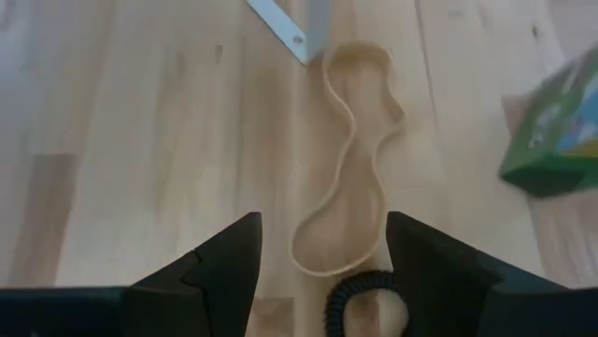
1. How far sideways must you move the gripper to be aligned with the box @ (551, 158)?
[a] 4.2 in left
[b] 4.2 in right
b
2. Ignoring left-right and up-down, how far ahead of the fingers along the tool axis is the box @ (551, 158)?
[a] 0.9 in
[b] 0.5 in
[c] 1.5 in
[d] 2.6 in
c
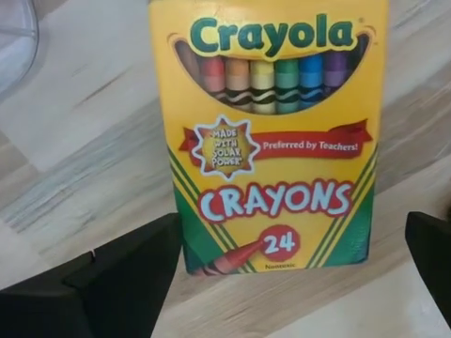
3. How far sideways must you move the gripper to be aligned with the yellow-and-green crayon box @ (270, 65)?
0.4 in left
